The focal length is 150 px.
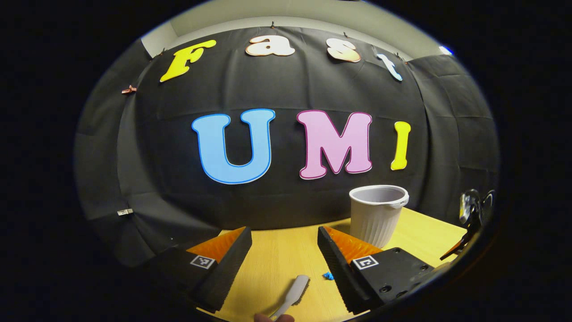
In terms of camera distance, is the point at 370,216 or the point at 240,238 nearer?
the point at 240,238

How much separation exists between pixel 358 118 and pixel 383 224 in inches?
18.25

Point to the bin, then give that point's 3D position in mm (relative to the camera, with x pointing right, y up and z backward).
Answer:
[377, 214], at (278, -173, -337)

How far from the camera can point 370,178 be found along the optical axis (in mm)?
559

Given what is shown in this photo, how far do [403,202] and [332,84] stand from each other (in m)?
0.56

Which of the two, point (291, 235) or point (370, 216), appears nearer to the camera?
point (370, 216)

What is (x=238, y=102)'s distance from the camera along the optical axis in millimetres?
453

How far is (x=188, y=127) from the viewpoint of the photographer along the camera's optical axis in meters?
0.43

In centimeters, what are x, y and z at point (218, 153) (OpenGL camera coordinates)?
(-23.5, 4.3, -46.3)

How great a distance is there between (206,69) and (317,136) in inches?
22.70

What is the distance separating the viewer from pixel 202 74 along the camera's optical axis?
409 millimetres

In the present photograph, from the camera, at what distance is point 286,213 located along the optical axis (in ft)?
1.83

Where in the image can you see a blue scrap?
[328,276]

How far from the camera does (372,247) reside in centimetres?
7.6

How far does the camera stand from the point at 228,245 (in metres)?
0.09

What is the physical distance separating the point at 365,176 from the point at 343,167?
12.9 centimetres

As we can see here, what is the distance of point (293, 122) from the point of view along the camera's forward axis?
488 mm

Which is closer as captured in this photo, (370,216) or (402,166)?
(370,216)

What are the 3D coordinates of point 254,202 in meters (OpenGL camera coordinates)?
(-0.122, -0.173, -0.531)
